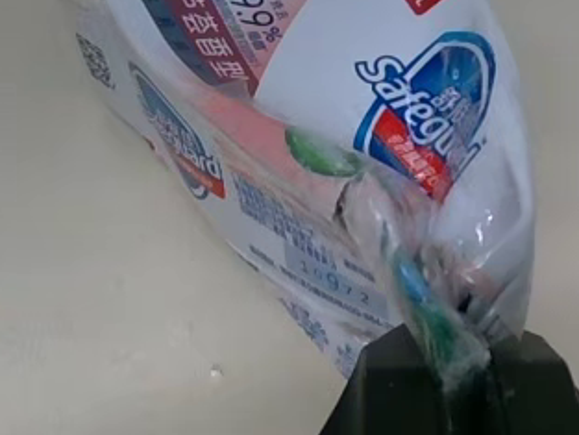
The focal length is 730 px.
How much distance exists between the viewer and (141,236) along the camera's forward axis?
0.149 meters

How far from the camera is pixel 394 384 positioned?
0.072 meters

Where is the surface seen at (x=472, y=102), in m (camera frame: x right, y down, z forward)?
(0.026, -0.016, 0.104)

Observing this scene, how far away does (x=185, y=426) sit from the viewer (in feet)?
0.447

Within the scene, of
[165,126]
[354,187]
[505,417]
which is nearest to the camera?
[505,417]

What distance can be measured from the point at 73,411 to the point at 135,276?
2.8 centimetres

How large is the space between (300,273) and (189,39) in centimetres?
4.4

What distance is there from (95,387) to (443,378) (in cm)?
8.3

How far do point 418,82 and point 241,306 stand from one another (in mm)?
60

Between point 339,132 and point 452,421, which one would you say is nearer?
point 452,421

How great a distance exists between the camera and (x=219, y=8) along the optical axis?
0.129 metres

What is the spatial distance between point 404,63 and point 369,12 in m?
0.012

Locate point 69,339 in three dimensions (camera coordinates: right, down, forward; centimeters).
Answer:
(-4.1, 2.3, 14.0)

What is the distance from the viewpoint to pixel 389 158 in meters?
0.103

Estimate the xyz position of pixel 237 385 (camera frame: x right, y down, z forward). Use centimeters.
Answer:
(-1.0, 3.3, 13.9)

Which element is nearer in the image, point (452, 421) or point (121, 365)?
point (452, 421)

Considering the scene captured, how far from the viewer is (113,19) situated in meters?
0.135

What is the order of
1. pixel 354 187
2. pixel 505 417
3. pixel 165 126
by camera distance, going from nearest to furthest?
pixel 505 417
pixel 354 187
pixel 165 126

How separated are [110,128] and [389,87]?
0.229 ft

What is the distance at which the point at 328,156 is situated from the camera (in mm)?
105

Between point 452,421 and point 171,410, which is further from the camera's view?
point 171,410

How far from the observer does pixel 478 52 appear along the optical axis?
0.108 metres

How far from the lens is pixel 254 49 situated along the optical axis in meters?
0.123
